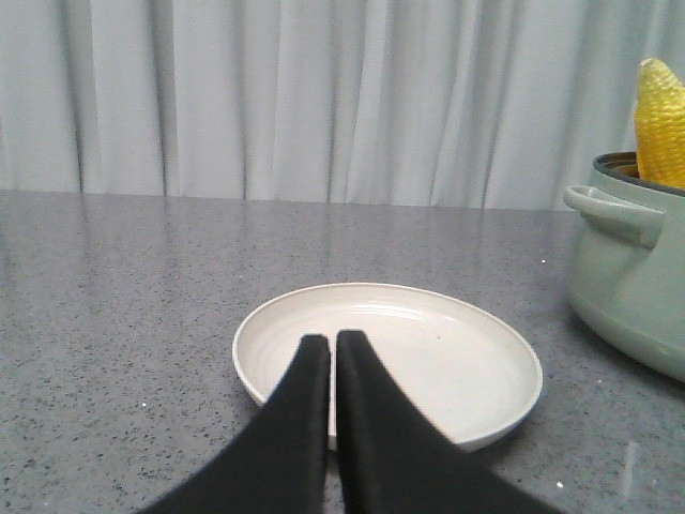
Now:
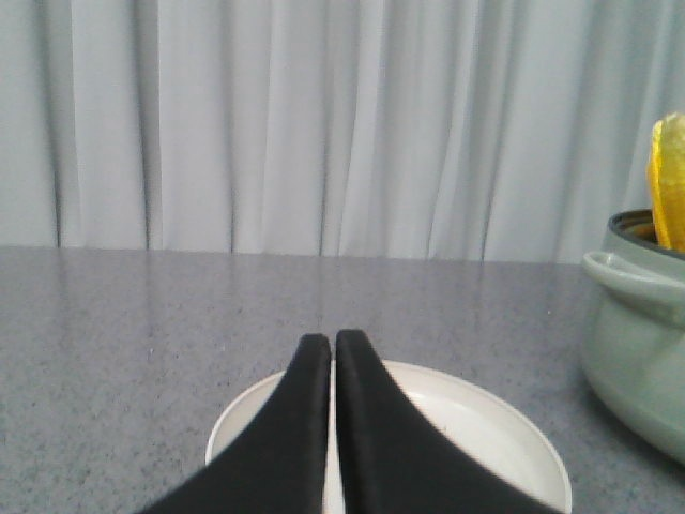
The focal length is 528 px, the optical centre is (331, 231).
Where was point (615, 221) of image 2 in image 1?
[601, 161]
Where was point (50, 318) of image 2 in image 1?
[82, 251]
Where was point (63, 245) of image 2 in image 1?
[86, 192]
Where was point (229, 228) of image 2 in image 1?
[242, 176]
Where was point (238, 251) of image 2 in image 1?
[250, 198]
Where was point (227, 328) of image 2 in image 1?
[243, 261]
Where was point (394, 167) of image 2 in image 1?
[399, 117]
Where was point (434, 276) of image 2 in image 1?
[435, 221]
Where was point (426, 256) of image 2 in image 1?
[429, 202]
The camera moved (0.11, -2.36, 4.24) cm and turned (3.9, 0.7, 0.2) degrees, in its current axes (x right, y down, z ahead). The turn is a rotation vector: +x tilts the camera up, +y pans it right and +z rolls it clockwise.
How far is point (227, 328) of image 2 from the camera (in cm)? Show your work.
Match in image 1: (243, 261)
Lens distortion: small
Without the rotation = (243, 261) rotated by (-3.9, -0.7, -0.2) degrees = (236, 298)
Disparity in y = 298 − 328 = -30 px
Pixels from centre = 298 − 231 = 67 px
Depth = (focal length × move down − pixels from centre × move ahead) ÷ disparity = (528 × (-2.36) − 67 × 4.24) ÷ (-30) = (-1246.08 − 284.08) ÷ (-30) = -1530.16 ÷ (-30) = 51.0 cm
